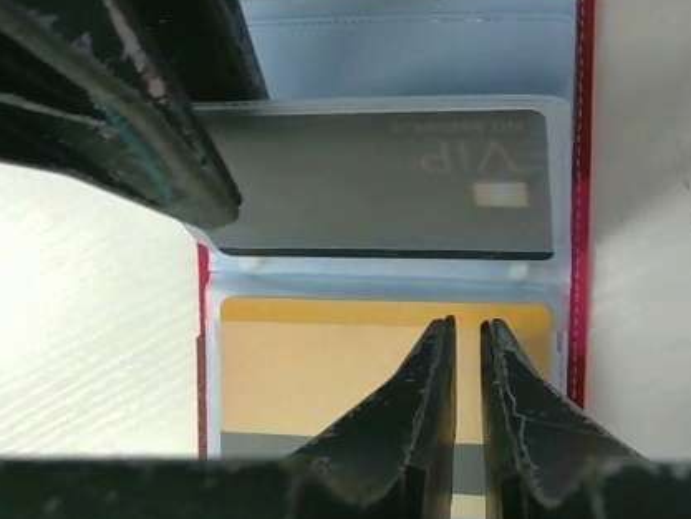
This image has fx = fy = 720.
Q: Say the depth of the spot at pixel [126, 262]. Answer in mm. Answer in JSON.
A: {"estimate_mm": 212}
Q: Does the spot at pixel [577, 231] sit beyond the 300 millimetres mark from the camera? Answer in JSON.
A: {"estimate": false}
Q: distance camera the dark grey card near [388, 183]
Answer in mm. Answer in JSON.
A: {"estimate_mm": 153}
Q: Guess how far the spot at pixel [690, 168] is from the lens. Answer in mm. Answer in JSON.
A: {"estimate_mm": 160}
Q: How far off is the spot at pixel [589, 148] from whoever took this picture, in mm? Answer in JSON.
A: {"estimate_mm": 167}
